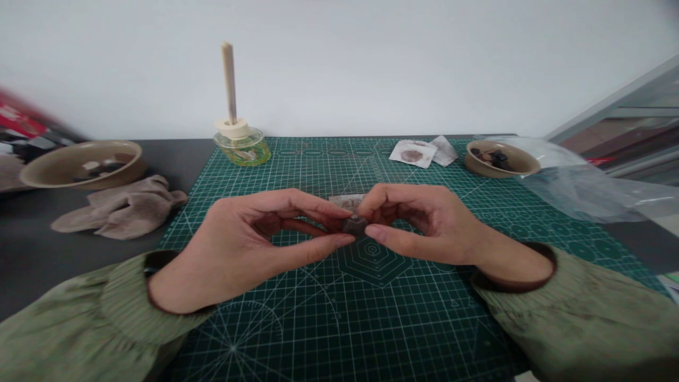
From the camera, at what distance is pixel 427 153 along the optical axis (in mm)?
313

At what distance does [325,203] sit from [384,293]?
14.9 cm

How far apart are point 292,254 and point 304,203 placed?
0.047 m

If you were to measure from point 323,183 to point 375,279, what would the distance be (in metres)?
0.180

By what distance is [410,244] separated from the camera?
0.359 ft

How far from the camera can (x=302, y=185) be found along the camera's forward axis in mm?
264

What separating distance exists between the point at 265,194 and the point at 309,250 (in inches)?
2.38

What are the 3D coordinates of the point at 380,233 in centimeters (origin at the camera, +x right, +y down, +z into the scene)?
(3.2, 4.0, 12.0)

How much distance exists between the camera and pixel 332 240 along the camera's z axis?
0.391ft

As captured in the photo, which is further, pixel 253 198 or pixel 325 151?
pixel 325 151

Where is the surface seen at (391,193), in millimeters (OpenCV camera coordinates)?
(45, 2, 135)

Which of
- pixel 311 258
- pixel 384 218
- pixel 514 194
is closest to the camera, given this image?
pixel 311 258

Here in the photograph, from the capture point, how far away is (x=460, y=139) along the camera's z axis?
1.265ft

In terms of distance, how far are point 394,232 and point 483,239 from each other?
7.3 centimetres

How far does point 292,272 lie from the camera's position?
0.590ft

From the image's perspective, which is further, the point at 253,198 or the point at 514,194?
the point at 514,194

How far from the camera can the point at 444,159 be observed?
314mm

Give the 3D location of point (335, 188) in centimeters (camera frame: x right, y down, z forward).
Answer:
(-0.2, -0.7, 26.4)

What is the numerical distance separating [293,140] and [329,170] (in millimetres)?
128

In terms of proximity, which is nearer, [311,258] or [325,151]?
[311,258]

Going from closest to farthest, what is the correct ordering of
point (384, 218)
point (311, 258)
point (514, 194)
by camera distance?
point (311, 258) < point (384, 218) < point (514, 194)

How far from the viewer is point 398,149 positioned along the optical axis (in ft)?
1.046

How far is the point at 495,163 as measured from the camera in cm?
30.3
